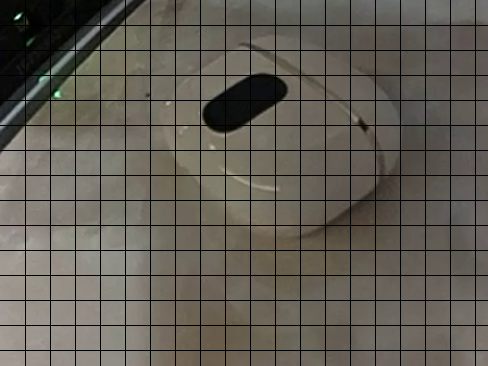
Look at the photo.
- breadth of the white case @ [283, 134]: 1.8 in
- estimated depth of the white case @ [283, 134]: 4.2 in
